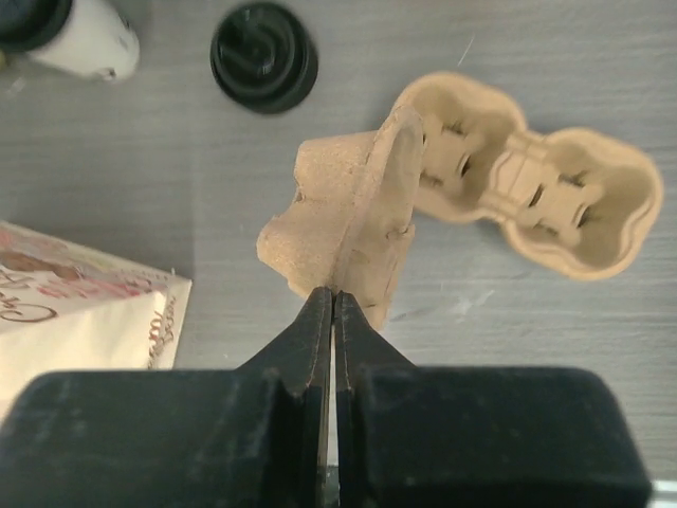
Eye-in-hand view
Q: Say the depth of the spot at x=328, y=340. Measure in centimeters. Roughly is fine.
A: About 10 cm.
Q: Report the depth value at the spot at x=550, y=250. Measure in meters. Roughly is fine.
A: About 0.32 m.
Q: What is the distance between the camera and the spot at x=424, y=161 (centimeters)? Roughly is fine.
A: About 36 cm.
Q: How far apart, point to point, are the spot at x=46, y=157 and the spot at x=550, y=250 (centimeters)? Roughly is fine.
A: About 47 cm.
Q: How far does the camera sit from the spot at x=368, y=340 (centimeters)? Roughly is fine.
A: About 10 cm.
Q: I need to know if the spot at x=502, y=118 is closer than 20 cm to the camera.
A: Nope.
